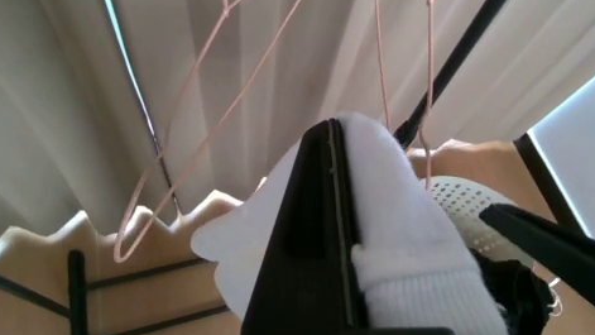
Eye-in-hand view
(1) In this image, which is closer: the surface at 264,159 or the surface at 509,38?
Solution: surface at 509,38
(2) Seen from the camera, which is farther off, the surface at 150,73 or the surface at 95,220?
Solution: surface at 95,220
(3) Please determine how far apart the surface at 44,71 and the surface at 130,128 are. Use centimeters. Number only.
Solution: 22.1
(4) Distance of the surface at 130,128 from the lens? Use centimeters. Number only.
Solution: 90.4
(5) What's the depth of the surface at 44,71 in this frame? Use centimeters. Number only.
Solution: 71.1
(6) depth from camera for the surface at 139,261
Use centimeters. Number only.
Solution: 127.9
